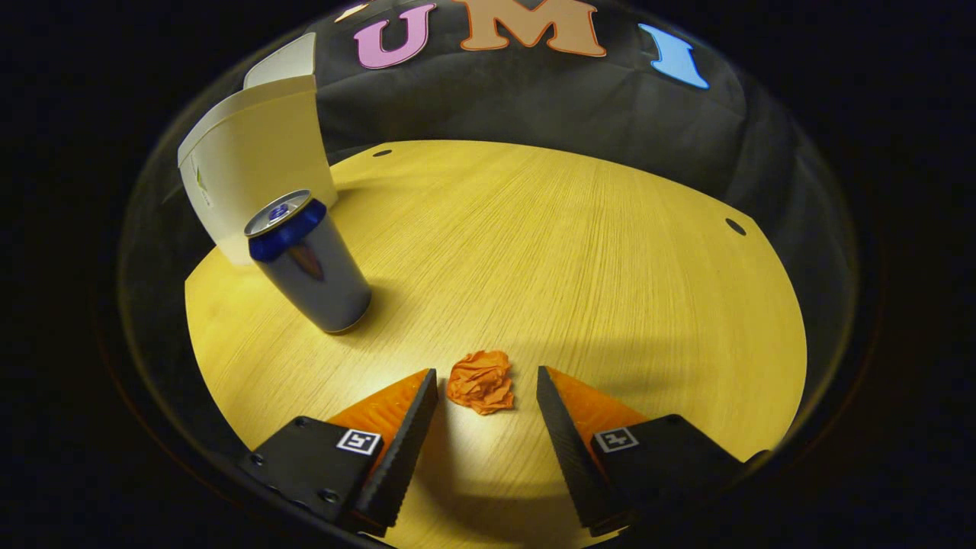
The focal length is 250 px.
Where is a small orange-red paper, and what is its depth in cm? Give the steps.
Location: (479, 383)
Edges: (447, 386), (510, 380)
Apparent size = √((510 - 447)² + (386 - 380)²) = 63 px
Physical size ≈ 3.6 cm
Distance = focal length · physical size / apparent size = 250 · 3.6 / 63 = 14.3 cm
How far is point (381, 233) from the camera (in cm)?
24.4
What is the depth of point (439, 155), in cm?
42.5
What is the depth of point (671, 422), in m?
0.065
